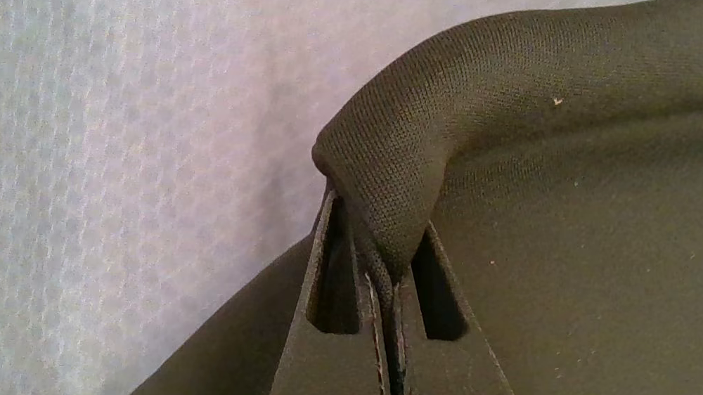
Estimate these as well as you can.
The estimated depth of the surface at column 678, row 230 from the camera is 16.8 cm.
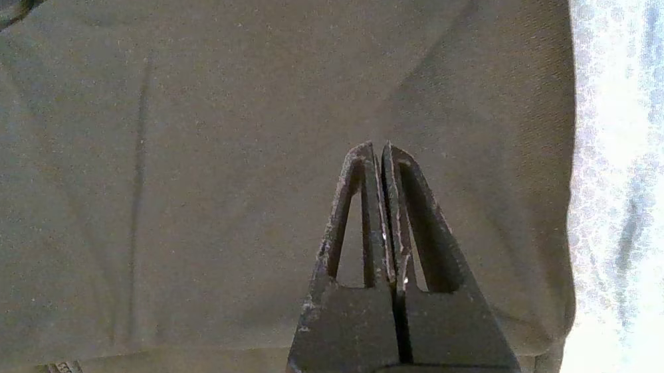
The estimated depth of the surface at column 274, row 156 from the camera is 19.9 cm.
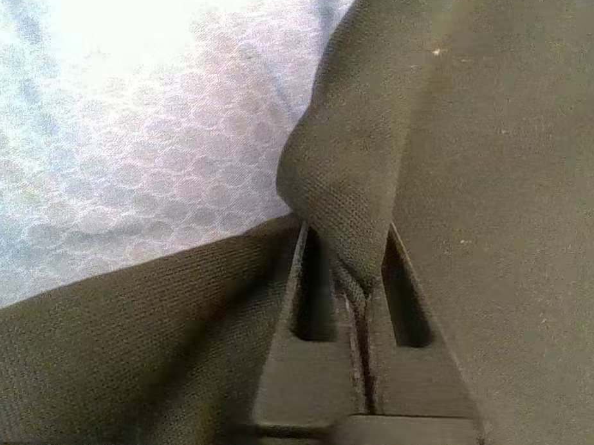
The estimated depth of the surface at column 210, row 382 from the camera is 11.6 cm.
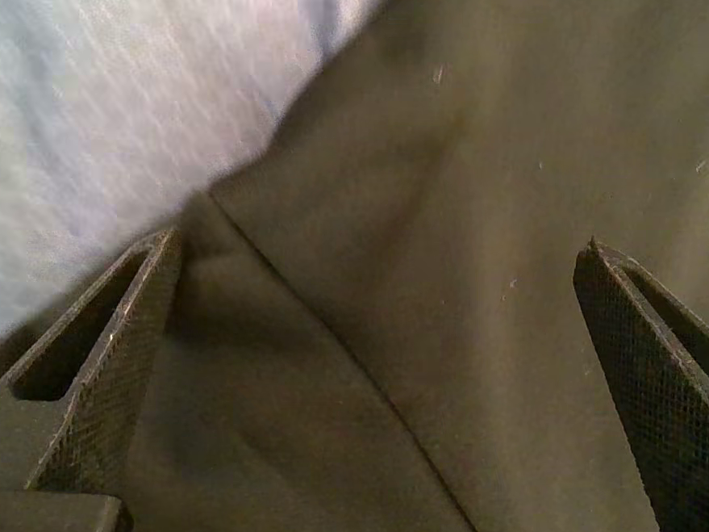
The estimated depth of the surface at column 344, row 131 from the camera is 13.2 cm.
